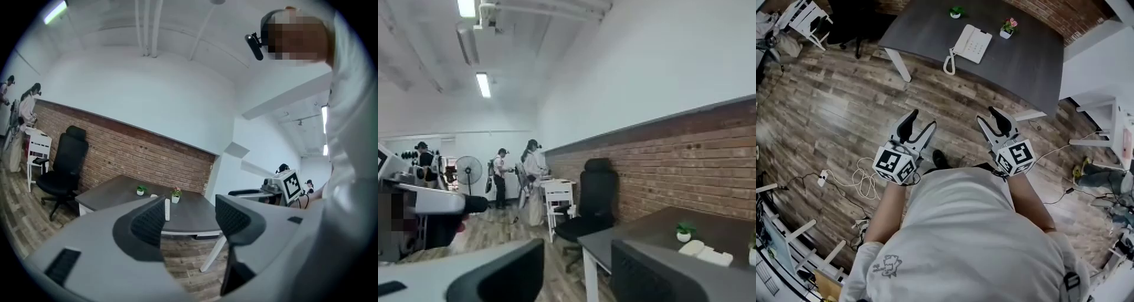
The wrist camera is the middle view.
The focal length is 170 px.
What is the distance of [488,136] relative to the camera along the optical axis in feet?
15.10

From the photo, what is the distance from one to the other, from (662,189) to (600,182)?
732mm

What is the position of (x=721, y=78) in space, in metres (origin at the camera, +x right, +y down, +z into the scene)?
(0.817, -0.401, 0.652)

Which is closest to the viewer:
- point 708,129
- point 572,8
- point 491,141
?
point 708,129

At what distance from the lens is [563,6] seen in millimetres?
1475

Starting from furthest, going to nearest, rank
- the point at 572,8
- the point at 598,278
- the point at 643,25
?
the point at 572,8 → the point at 598,278 → the point at 643,25

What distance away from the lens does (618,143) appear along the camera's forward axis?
176.6cm

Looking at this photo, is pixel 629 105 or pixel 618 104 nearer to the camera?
pixel 629 105

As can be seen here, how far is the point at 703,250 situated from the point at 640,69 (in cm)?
130.5

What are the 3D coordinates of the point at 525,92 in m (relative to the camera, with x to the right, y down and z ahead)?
(-1.161, -1.636, 4.500)

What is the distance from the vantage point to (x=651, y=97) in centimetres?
114.6

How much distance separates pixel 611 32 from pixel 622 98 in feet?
2.53

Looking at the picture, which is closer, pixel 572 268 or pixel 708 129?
pixel 708 129

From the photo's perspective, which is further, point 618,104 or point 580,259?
point 580,259

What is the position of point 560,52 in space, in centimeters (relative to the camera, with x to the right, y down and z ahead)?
(-12.8, -182.0, 286.0)

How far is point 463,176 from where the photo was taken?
414.2 centimetres

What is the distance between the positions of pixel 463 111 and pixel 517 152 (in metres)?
2.00

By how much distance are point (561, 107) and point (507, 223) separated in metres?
2.47

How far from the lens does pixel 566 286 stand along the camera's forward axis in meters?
1.27

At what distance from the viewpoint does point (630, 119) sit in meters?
1.38

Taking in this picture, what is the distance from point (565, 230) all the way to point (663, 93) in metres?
1.55

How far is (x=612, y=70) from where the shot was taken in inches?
61.72

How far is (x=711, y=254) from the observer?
1.253 feet
